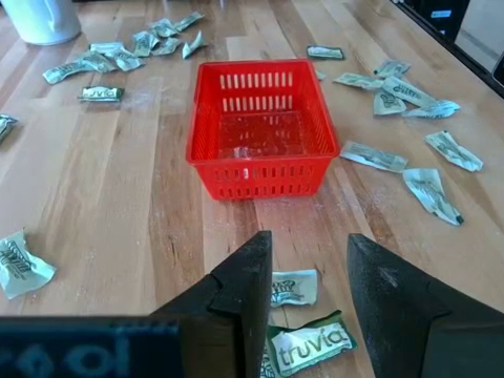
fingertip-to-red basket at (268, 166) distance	15.0 cm.
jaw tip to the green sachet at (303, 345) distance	11.9 cm.
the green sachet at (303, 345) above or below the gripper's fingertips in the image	Below.
